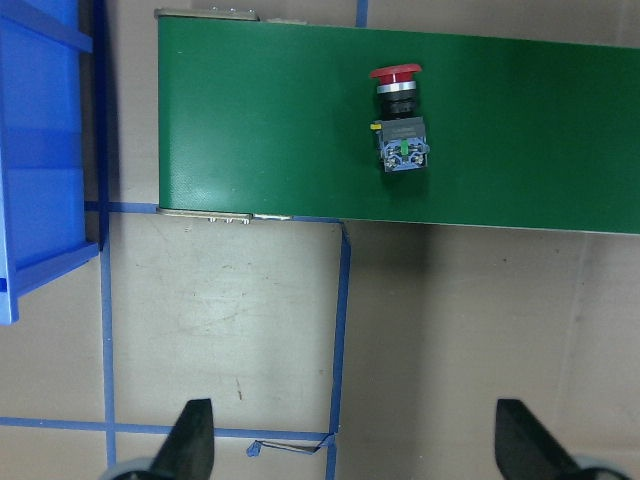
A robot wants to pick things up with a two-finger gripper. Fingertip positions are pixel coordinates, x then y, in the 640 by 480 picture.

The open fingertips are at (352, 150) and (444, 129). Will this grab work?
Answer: Yes

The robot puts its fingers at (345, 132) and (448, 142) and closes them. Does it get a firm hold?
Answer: Yes

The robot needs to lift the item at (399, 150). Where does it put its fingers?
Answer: [[348, 126], [440, 114]]

